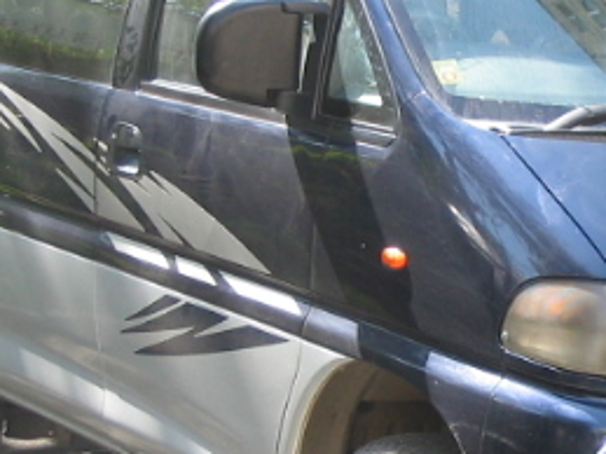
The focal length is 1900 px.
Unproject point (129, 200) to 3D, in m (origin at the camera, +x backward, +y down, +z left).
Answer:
(-5.10, -0.07, 0.46)

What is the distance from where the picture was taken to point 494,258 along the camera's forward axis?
12.8ft

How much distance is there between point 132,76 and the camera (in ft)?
17.0

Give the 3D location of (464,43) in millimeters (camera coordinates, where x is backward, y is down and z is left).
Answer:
(-4389, -425, -373)

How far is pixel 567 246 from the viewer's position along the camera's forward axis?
12.4ft

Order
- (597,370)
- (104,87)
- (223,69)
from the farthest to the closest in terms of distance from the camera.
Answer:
1. (104,87)
2. (223,69)
3. (597,370)

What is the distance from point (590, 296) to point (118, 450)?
198cm

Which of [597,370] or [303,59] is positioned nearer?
[597,370]

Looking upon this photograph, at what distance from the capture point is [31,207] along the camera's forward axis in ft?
18.5

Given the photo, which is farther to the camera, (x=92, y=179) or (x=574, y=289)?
(x=92, y=179)

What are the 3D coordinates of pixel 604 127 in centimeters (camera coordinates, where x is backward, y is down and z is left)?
(-413, -22, -66)

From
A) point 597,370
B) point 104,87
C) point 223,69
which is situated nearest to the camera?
point 597,370

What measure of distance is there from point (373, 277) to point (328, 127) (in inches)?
16.1

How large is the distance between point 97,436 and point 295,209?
4.17 ft

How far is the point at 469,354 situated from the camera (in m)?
3.95

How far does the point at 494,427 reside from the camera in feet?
12.5

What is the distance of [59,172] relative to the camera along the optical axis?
17.9 feet

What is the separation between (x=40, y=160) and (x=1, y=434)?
4.06ft

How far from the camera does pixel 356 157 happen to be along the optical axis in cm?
432

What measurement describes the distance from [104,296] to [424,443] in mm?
1353

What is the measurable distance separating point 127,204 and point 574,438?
184cm

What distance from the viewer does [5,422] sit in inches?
250

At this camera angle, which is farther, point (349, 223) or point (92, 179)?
point (92, 179)
